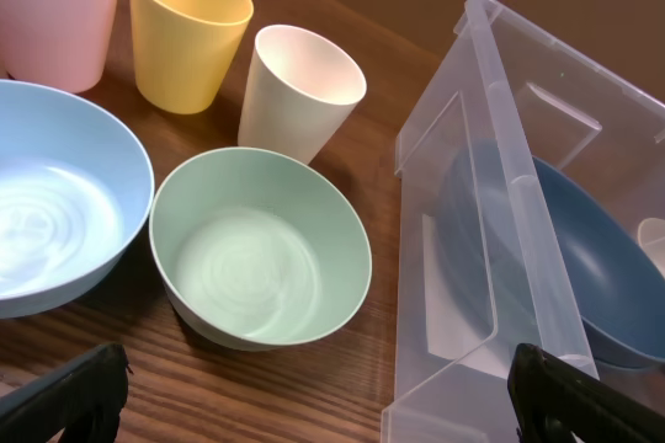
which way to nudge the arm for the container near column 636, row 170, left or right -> right
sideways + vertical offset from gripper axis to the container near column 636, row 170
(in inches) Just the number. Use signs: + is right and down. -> (12.4, 2.2)
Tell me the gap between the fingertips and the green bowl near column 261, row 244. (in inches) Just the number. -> 6.4
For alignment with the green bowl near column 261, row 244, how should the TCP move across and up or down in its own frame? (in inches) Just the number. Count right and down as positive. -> (-1.5, 2.0)
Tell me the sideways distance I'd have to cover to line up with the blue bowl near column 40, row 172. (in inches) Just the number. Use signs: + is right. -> -6.1
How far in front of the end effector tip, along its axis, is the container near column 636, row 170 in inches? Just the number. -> 12.2
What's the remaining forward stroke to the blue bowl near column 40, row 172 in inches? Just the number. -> 5.4
